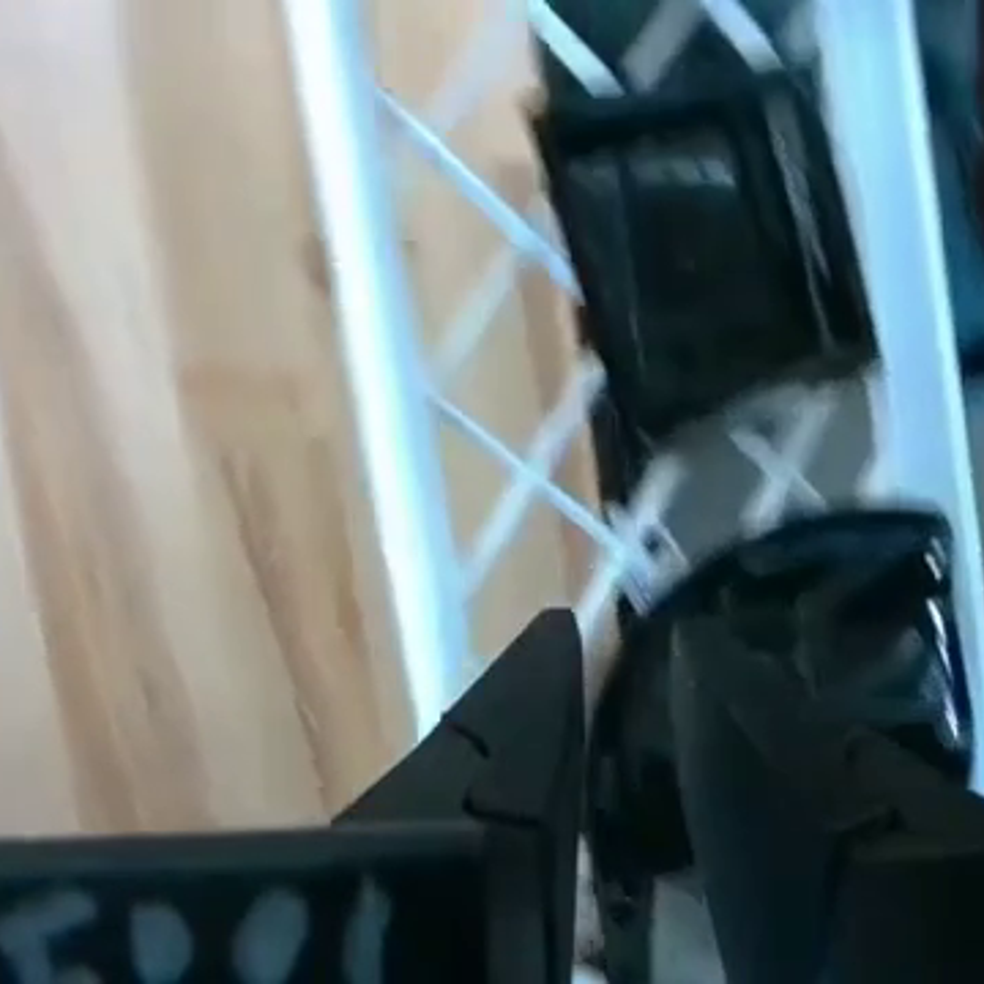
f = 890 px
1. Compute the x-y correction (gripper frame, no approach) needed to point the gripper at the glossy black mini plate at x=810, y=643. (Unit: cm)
3.5 to the right, 2.3 down
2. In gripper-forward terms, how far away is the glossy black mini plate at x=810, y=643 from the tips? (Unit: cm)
4.5
